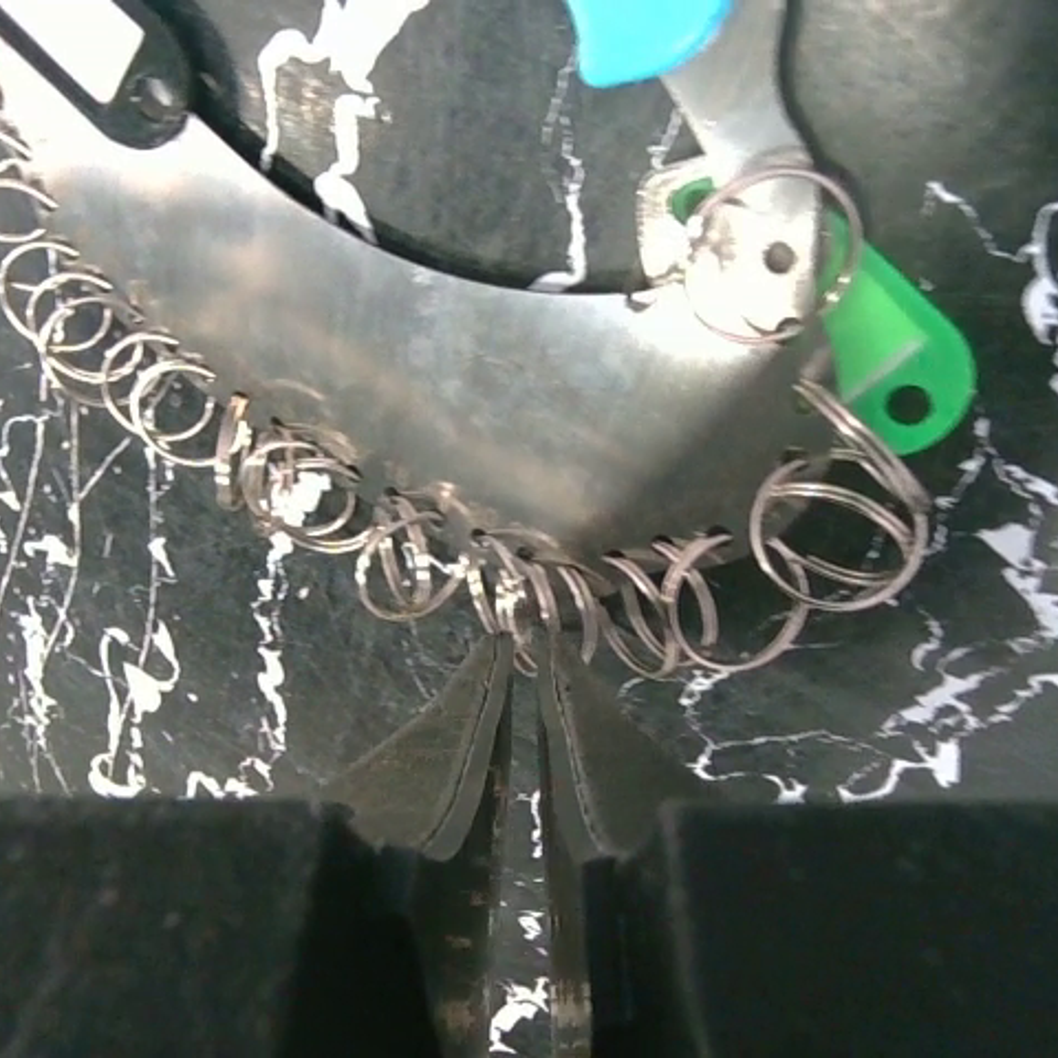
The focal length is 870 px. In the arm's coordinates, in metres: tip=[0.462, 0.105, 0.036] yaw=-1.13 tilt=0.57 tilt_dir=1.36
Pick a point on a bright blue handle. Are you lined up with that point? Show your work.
Bright blue handle: at (631, 38)
Where the gripper would land: (558, 611)
Offset right in the picture: about 0.011 m
Offset up in the picture: about 0.092 m
Picture right, in the arm's axes = (cos(yaw), sin(yaw)) = (cos(-1.13), sin(-1.13)) = (0.427, -0.904)
Picture up, in the arm's axes = (-sin(yaw), cos(yaw)) = (0.904, 0.427)
Move = offset right * picture right + offset up * picture up = 0.011 * (0.427, -0.904) + 0.092 * (0.904, 0.427) = (0.088, 0.029) m
Target = tip + move = (0.462, 0.105) + (0.088, 0.029) = (0.550, 0.134) m
Distance to move = sqrt(0.088^2 + 0.029^2) = 0.093 m
Lined up (within 0.02 m)? 0.093 >= 0.02, so no
